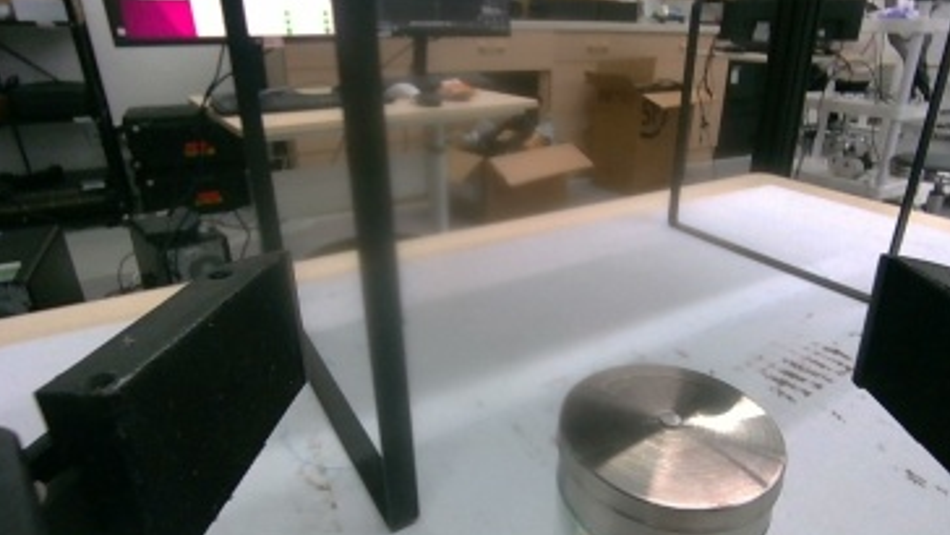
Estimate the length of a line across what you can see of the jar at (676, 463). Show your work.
Physical size ~ 4.7 cm
Endpoints: (559, 463), (786, 463)
Size in the image = 786 - 559 = 227 px
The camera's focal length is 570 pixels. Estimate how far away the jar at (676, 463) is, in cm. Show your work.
Distance from the camera = focal length * physical size / size in the image = 570 * 4.7 / 227 = 11.8 cm
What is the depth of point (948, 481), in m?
0.246
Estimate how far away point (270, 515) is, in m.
0.224
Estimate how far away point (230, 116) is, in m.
1.269
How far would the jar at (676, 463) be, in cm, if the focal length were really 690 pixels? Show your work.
Distance from the camera = focal length * physical size / size in the image = 690 * 4.7 / 227 = 14.3 cm
